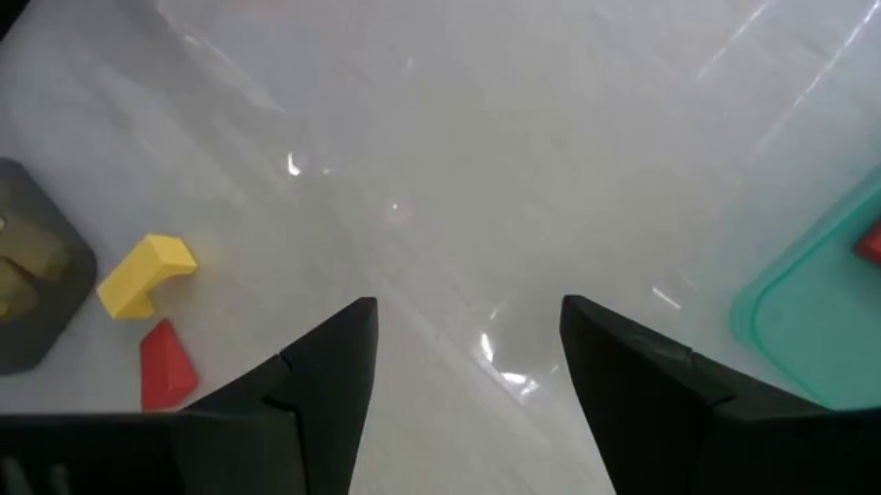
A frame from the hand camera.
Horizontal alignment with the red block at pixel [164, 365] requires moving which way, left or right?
Left
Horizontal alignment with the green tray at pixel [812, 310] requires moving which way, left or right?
Right
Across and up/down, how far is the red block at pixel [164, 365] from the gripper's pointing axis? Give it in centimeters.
Left by 21.0 cm; down by 14.0 cm
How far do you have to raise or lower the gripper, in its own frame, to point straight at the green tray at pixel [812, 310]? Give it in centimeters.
Down by 5.6 cm
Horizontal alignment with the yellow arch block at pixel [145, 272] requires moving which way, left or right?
Left
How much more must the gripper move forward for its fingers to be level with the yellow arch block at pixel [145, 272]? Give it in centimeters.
19.2 cm
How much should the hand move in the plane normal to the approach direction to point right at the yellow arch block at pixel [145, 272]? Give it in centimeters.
Left by 22.1 cm; down by 7.6 cm
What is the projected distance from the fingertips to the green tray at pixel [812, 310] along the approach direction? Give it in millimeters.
104 mm
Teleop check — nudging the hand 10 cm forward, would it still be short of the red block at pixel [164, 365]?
Yes
